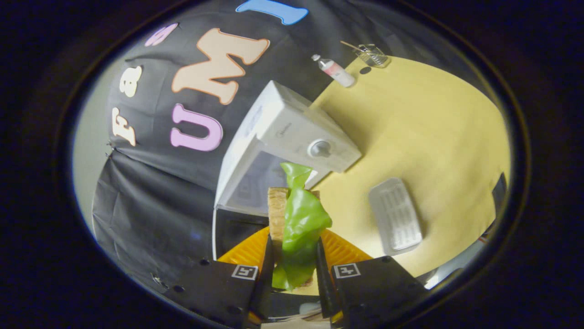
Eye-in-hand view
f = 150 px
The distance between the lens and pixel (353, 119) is 39.6 centimetres.
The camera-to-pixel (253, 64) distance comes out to 41.5 centimetres.
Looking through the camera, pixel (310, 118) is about 23.3 centimetres away.
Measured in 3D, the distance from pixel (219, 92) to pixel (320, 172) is 53.2 centimetres.
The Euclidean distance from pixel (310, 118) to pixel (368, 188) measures 21.4 centimetres.
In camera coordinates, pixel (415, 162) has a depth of 21.8 centimetres.
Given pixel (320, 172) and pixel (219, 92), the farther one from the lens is pixel (219, 92).
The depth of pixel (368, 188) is 29.7 centimetres.
